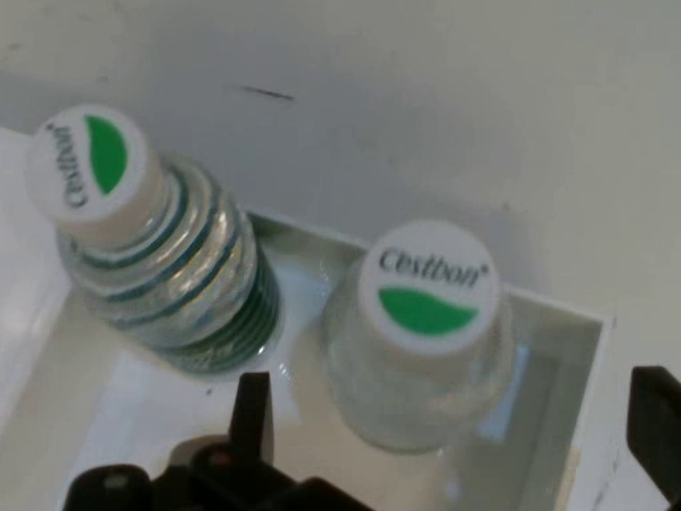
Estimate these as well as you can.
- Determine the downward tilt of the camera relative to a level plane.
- 72 deg.
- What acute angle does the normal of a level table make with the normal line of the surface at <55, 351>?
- 90 deg.
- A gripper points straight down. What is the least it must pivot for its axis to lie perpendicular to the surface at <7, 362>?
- 2 deg.
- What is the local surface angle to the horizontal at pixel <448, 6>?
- 0 deg.
